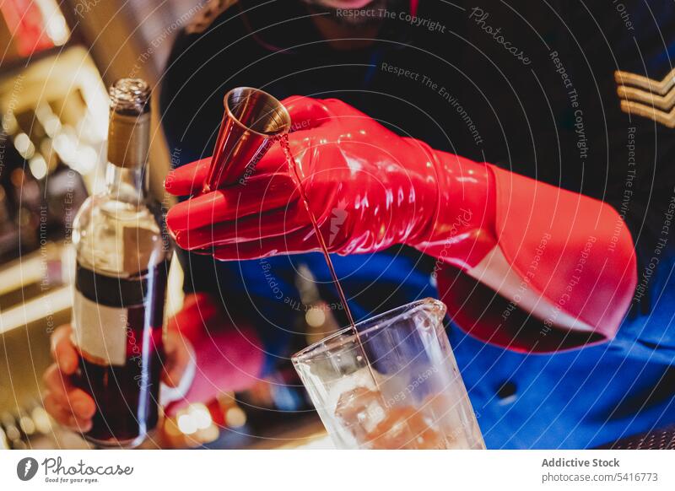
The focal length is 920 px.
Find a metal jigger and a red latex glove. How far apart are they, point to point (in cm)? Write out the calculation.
Metal jigger: at (245, 134), depth ~ 56.1 cm
Red latex glove: at (340, 195), depth ~ 59.8 cm
Offset across the image ~ 6.8 cm
Depth offset = 59.8 - 56.1 = 3.7 cm
Straight-line distance = sqrt(offset across the image**2 + depth offset**2) = sqrt(6.8**2 + 3.7**2) = 7.7 cm
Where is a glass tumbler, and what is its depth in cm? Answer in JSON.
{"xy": [391, 383], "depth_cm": 49.4}
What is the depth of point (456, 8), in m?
0.616
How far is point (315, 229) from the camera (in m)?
0.594
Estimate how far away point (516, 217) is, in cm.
62.2
